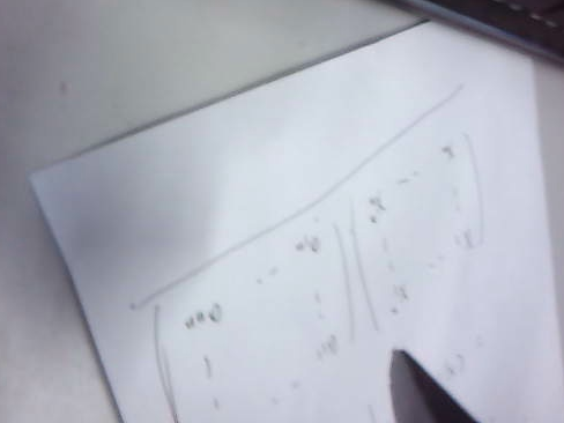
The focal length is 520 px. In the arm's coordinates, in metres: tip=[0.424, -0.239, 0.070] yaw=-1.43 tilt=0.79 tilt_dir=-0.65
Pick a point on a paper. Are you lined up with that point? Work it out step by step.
Paper: pixel (342, 214)
Where the gripper would land if lowered straight down: (112, 309)
Error right in the picture ≈ 0.075 m
Error up in the picture ≈ 0.020 m
Picture right, in the arm's axes = (cos(yaw), sin(yaw)) = (cos(-1.43), sin(-1.43)) = (0.140, -0.990)
Picture up, in the arm's axes = (-sin(yaw), cos(yaw)) = (0.990, 0.140)
Move = error right × picture right + error up × picture up = 0.075 × (0.140, -0.990) + 0.020 × (0.990, 0.140) = (0.030, -0.071) m
Goal = tip + move = (0.424, -0.239) + (0.030, -0.071) = (0.454, -0.310) m
Distance to move = √(0.030² + (-0.071)²) = 0.077 m
Lined up (within 0.02 m)? 0.077 ≥ 0.02, so no
